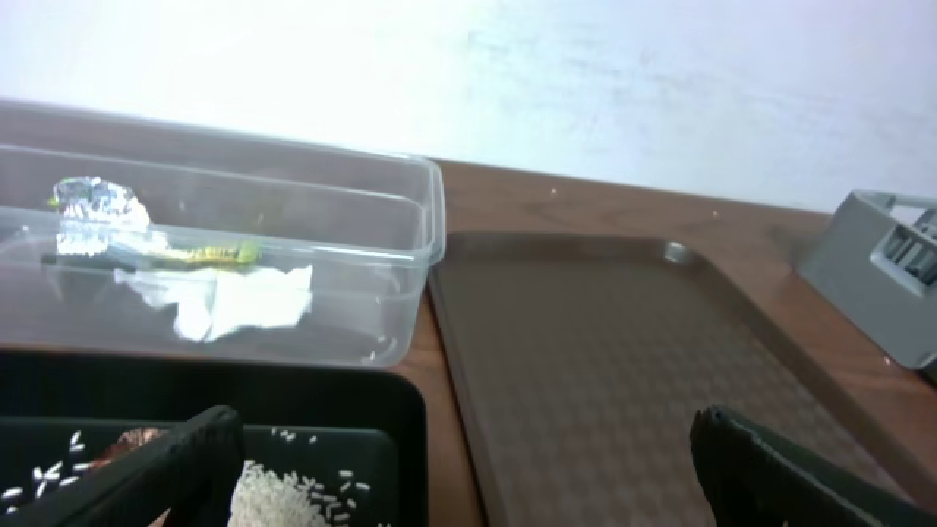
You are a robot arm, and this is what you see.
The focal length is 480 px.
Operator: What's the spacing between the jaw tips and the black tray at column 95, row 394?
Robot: roughly 24.1 cm
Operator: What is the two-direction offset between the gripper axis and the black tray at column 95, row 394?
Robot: 19.1 cm left, 9.3 cm down
